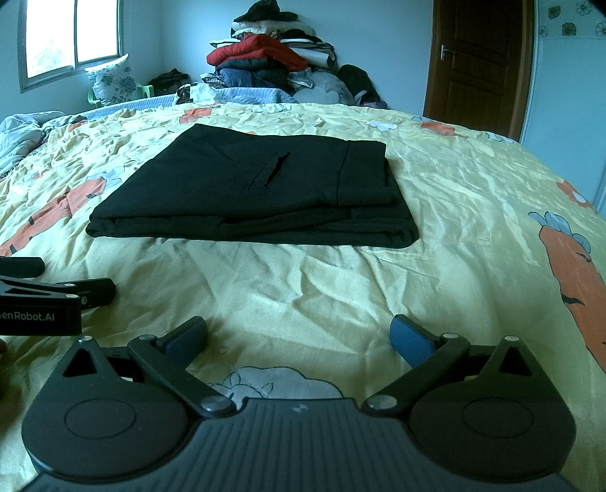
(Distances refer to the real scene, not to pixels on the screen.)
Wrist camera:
The Euclidean distance from point [112, 190] to point [279, 92] measures 0.868 m.
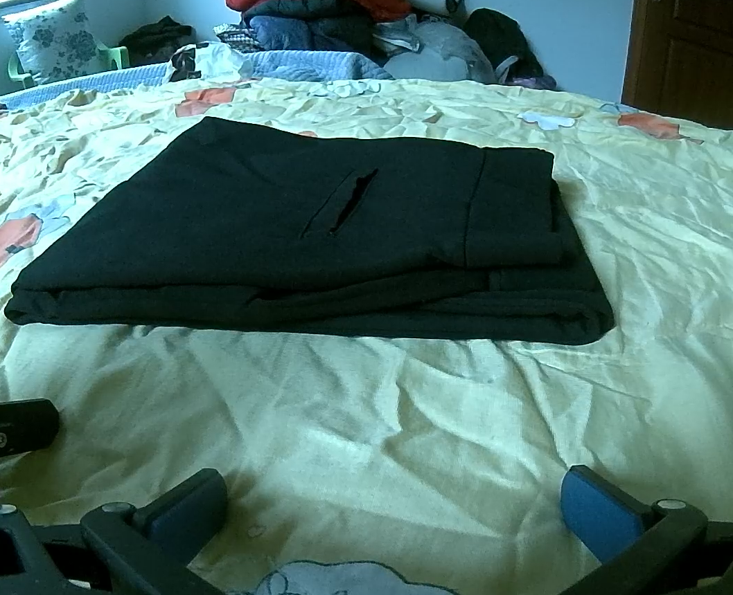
The Euclidean distance from point [77, 481] to point [163, 592] measures 0.107 m.
